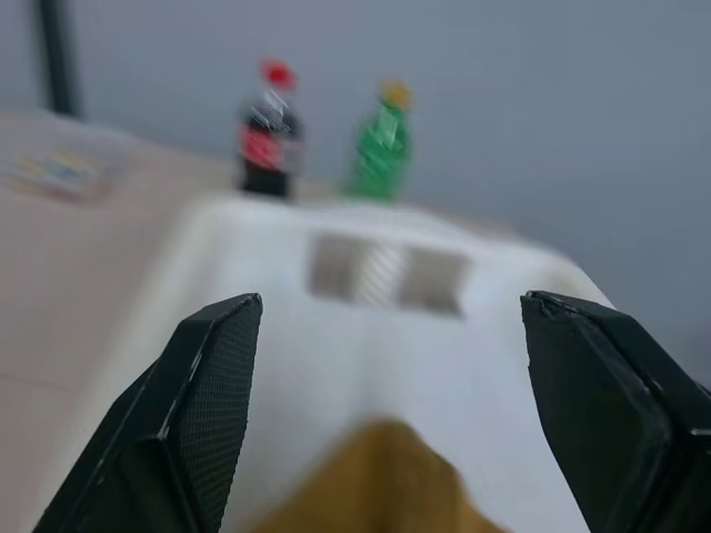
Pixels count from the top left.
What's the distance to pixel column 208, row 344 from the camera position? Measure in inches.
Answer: Relative to the camera, pixel column 208, row 344 sits at a depth of 2.8 inches.
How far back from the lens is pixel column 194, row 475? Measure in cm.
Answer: Measured from the camera, pixel column 194, row 475 is 6.4 centimetres away.
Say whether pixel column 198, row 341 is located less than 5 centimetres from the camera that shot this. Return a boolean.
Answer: false
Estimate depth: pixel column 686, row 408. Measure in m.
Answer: Pixel column 686, row 408 lies at roughly 0.058 metres from the camera.
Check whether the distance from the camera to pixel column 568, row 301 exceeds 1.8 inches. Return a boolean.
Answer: true
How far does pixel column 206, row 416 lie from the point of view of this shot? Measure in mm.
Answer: The distance between the lens and pixel column 206, row 416 is 68 millimetres.
